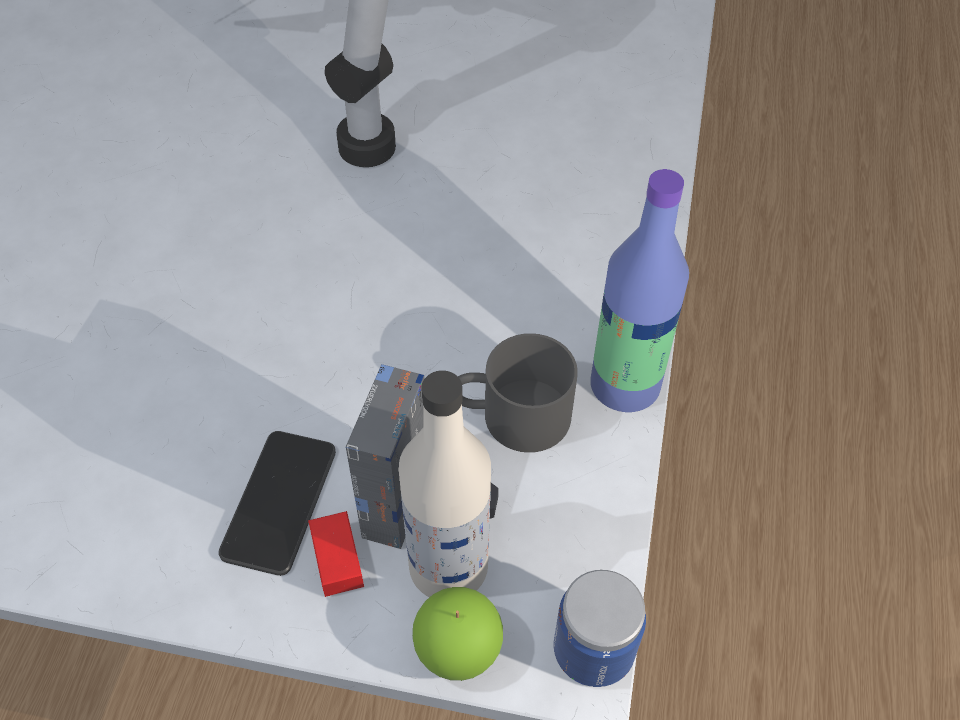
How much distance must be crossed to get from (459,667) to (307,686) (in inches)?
39.14

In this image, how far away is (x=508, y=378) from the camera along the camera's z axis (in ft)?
3.786

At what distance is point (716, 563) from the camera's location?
1.978m

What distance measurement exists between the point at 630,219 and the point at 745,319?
1.074m

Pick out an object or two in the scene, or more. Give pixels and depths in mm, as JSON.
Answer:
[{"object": "box", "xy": [382, 451], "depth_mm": 916}, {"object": "bottle", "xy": [641, 303], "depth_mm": 1001}]

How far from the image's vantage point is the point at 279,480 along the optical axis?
1.086 meters

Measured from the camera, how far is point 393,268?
126.2 centimetres

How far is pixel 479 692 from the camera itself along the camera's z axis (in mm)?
971

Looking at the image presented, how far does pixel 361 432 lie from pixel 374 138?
531 mm

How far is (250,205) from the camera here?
4.327 ft

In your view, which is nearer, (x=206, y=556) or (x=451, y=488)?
(x=451, y=488)

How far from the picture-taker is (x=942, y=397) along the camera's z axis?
2.196 meters

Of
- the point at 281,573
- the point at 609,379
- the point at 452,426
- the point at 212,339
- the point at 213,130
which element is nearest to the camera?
the point at 452,426

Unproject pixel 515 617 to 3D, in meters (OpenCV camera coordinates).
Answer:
(0.033, 0.240, 1.012)

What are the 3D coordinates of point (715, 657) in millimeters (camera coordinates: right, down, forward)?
(406, 513, 1875)

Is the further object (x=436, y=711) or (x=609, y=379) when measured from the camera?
(x=436, y=711)

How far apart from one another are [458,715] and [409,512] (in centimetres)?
101.8

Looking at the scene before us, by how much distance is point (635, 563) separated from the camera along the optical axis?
1045mm
